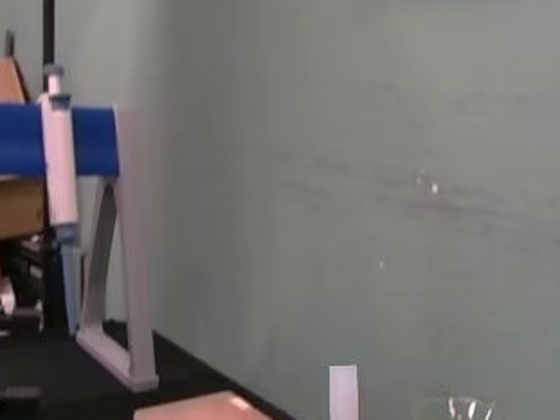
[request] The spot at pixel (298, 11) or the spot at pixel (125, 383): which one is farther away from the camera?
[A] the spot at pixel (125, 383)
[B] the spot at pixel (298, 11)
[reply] [B]
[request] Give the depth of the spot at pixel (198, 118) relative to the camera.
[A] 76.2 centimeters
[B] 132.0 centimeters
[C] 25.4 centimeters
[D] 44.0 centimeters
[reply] [B]
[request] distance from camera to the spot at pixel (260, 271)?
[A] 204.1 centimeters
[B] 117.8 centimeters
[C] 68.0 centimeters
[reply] [B]
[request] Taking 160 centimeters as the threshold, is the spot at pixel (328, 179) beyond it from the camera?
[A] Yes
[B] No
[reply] [B]
